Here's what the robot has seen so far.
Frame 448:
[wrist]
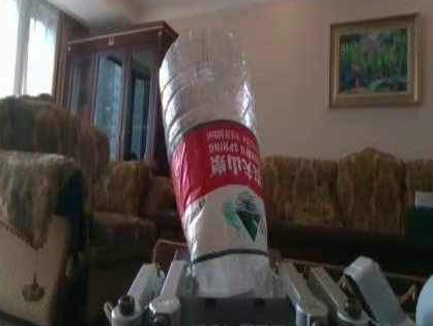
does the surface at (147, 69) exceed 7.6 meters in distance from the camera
Nope
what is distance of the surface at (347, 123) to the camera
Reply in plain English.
It's 3.24 meters away.
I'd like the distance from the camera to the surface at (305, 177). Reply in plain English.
3.04 meters, roughly.
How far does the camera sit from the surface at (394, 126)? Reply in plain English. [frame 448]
Approximately 3.06 meters.
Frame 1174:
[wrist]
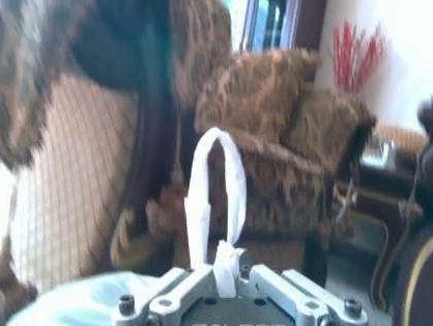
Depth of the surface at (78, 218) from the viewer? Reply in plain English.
I'd say 0.59 meters.
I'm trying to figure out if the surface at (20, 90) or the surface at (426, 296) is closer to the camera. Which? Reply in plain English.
The surface at (426, 296) is the nearer one.
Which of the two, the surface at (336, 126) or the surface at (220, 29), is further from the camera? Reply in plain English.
The surface at (220, 29) is the more distant one.
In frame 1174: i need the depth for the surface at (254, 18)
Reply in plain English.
The depth is 2.81 meters.
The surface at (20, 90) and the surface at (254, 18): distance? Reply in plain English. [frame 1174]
They're about 2.57 meters apart.
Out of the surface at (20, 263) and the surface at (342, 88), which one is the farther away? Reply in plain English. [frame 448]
The surface at (342, 88) is further away.
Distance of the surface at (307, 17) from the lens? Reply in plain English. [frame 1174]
Approximately 2.55 meters.
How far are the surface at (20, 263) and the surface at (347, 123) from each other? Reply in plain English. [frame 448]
Close to 2.81 meters.
